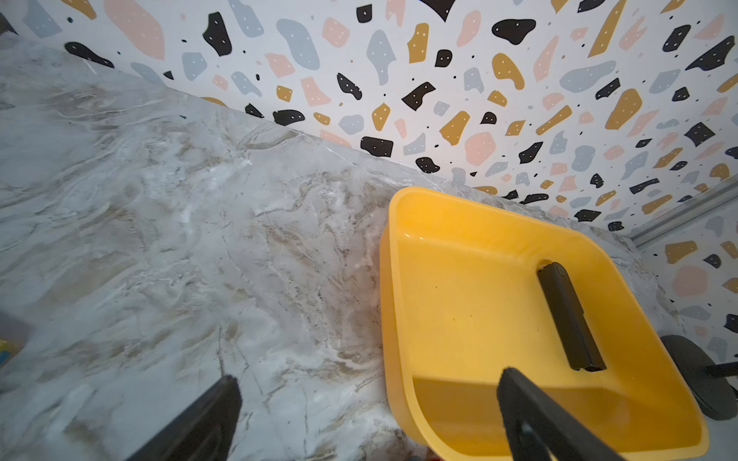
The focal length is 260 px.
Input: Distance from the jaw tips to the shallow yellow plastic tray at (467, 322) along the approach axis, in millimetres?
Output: Approximately 170 mm.
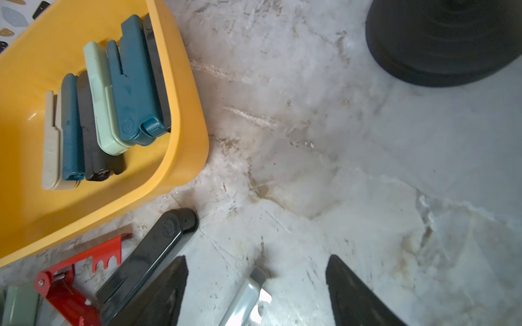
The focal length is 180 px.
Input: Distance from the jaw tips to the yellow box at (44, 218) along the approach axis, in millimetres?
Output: Approximately 146 mm.
